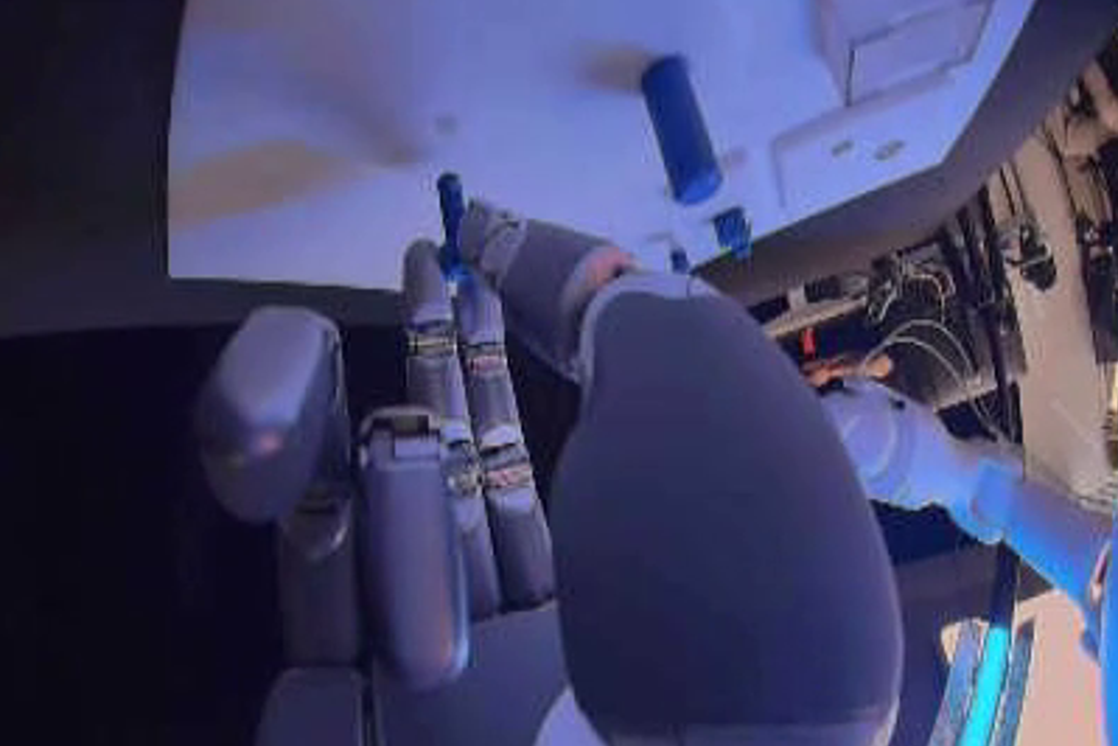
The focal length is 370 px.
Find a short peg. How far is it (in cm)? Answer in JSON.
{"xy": [679, 127], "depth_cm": 9.9}
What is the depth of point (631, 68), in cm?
11.4
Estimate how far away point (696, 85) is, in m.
0.128
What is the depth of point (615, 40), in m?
0.102
